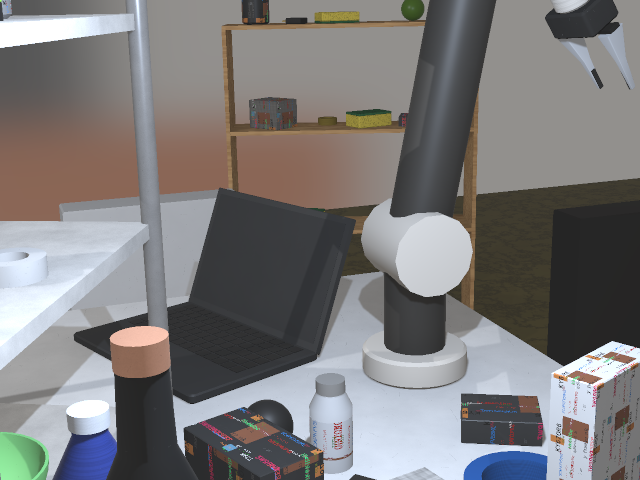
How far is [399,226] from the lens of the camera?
1.10 m

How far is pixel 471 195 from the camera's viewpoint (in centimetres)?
266.6

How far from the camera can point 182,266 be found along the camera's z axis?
87.97 inches

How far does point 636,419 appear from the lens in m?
0.78

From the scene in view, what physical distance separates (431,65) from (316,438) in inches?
17.71

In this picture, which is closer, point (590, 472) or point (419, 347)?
point (590, 472)

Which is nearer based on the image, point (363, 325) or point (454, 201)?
point (454, 201)

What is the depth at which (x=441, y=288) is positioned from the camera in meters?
1.11

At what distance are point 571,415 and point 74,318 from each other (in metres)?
0.88

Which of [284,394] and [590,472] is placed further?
[284,394]

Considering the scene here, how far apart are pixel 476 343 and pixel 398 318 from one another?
0.607ft

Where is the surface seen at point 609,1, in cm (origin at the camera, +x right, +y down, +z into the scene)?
(35.0, -28.8, 112.0)

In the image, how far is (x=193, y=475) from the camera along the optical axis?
1.649ft

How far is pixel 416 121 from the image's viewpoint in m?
1.10

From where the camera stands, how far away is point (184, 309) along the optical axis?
55.19 inches

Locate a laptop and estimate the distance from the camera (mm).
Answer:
(249,296), 1342 mm

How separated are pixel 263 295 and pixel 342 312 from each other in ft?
0.49

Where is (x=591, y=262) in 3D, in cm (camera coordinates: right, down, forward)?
(75.5, 6.3, 257.6)
